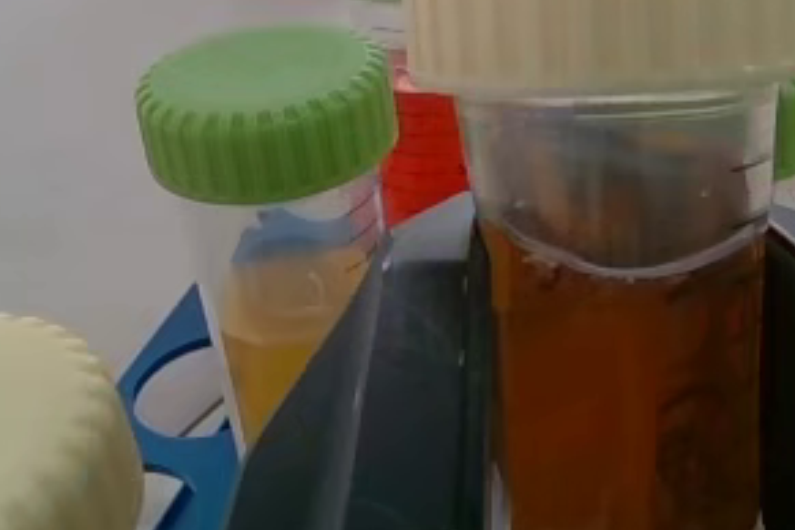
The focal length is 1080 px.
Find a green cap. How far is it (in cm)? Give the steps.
Pixel: (255, 118)
Edges: (143, 133), (392, 98)
Apparent size = √((392 − 143)² + (133 − 98)²) = 251 px
True size ≈ 3.5 cm
Distance from the camera = focal length × true size / apparent size = 1080 × 3.5 / 251 = 15.1 cm
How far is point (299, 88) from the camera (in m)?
0.15
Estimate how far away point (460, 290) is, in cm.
8.1
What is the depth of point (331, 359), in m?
0.08
